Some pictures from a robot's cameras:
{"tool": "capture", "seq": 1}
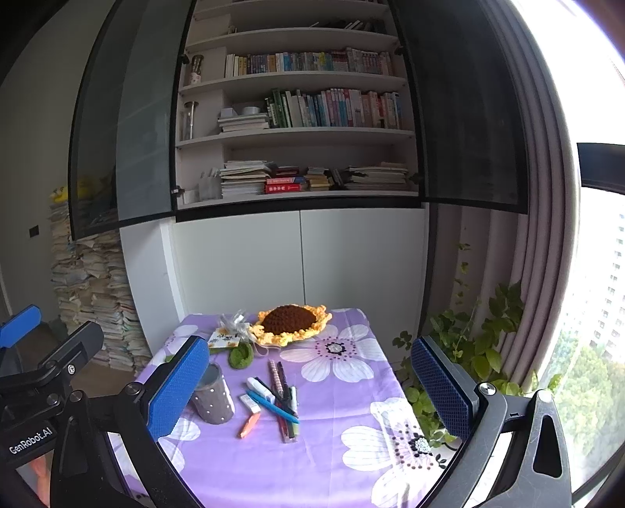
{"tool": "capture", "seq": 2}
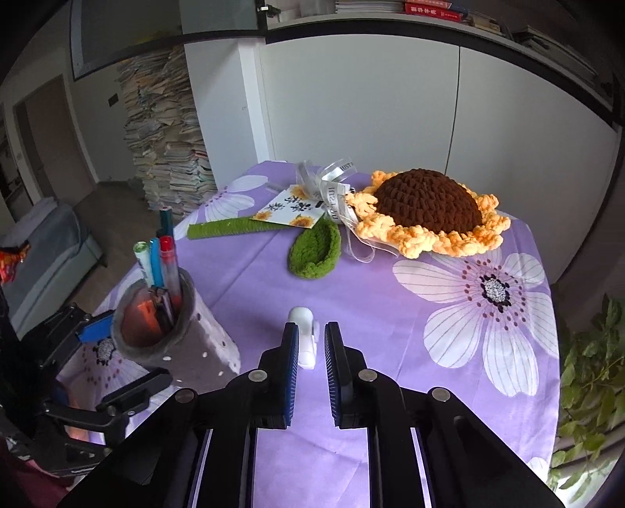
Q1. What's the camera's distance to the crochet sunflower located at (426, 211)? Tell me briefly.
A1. The z-distance from the camera to the crochet sunflower located at (426, 211) is 22.5 cm.

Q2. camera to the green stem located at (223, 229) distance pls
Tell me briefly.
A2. The distance between the lens and the green stem located at (223, 229) is 31.7 cm.

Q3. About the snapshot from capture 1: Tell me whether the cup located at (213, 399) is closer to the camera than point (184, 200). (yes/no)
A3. yes

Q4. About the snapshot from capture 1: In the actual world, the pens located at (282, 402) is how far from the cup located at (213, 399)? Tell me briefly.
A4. distance from the pens located at (282, 402) to the cup located at (213, 399) is roughly 12.6 cm

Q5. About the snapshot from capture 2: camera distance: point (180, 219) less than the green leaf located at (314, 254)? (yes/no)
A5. no

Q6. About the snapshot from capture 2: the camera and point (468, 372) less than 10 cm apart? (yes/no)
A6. no

